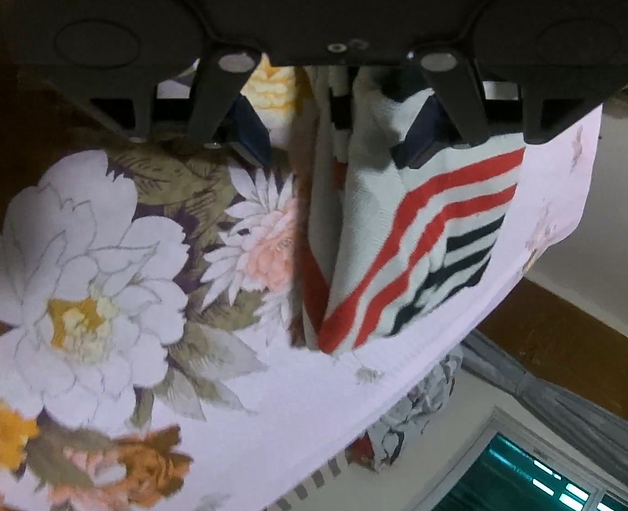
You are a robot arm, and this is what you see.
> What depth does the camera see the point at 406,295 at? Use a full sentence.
Seen from the camera, the point at 406,295 lies at a depth of 9.6 inches.
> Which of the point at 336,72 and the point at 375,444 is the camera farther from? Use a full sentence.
Between the point at 375,444 and the point at 336,72, the one that lies farther from the camera is the point at 375,444.
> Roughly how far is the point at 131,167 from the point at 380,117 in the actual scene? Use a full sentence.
The real-world distance between the point at 131,167 and the point at 380,117 is approximately 4.2 inches.
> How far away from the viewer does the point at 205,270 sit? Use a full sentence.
Along the camera's viewing axis, the point at 205,270 is 6.8 inches out.
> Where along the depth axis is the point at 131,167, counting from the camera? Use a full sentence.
The point at 131,167 sits 4.9 inches from the camera.
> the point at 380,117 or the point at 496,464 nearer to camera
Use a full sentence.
Between the point at 380,117 and the point at 496,464, the lens is nearest to the point at 380,117.
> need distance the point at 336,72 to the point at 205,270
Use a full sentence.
The actual distance between the point at 336,72 and the point at 205,270 is close to 4.6 inches.
